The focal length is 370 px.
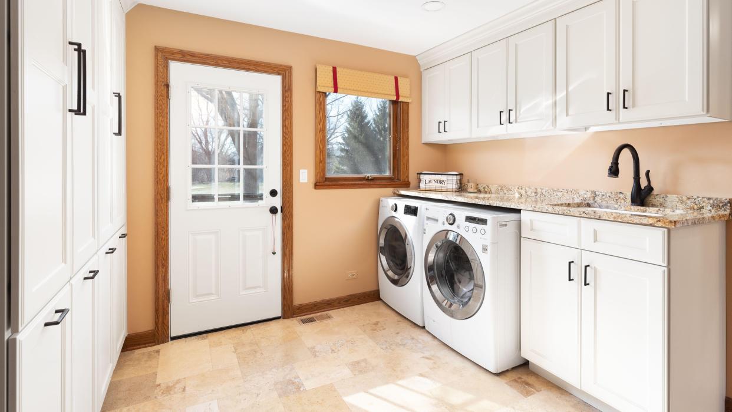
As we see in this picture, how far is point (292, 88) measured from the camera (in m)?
3.08

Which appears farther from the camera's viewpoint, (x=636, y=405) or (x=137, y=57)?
(x=137, y=57)

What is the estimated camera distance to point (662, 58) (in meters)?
1.91

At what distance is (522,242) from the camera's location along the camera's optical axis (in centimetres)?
228

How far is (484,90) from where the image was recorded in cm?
297

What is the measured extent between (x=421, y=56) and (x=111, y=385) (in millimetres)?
3504

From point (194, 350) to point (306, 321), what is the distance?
2.83ft

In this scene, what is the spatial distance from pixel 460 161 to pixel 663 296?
227 cm

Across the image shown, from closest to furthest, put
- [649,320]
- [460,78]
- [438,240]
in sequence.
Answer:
1. [649,320]
2. [438,240]
3. [460,78]

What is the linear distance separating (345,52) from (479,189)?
1.74 meters

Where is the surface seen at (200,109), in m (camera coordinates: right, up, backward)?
(-1.24, 0.73, -2.78)

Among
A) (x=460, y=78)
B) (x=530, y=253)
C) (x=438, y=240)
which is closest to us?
(x=530, y=253)

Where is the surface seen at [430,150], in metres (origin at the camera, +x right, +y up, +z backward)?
(0.66, 0.58, -3.81)

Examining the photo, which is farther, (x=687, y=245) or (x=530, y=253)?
(x=530, y=253)

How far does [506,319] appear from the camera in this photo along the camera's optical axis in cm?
228

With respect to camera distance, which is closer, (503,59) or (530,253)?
(530,253)

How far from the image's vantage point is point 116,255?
2174 mm

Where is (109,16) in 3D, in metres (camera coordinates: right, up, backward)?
(-1.37, 1.01, -1.97)

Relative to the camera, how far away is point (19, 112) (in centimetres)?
87

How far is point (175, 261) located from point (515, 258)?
2.38 meters

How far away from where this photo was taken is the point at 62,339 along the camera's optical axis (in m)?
1.18

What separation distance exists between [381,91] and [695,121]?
226cm

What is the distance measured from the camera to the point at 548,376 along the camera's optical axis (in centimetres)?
219
